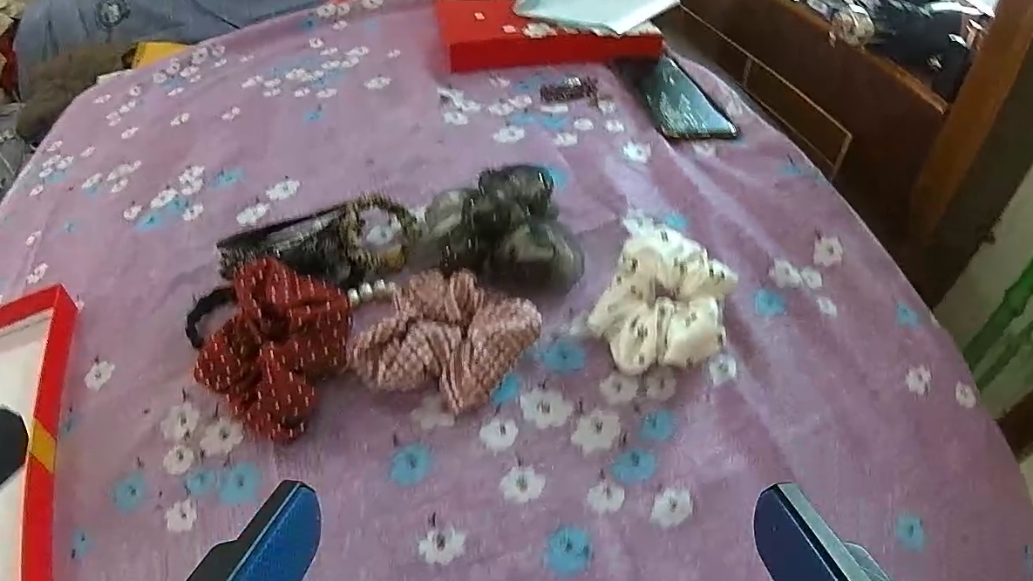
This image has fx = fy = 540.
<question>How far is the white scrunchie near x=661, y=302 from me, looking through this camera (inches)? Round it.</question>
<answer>11 inches</answer>
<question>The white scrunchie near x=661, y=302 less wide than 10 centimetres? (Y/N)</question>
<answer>Y</answer>
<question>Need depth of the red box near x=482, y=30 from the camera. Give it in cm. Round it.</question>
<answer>49 centimetres</answer>
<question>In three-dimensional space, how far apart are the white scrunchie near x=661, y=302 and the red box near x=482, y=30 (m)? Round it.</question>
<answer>0.38 metres</answer>
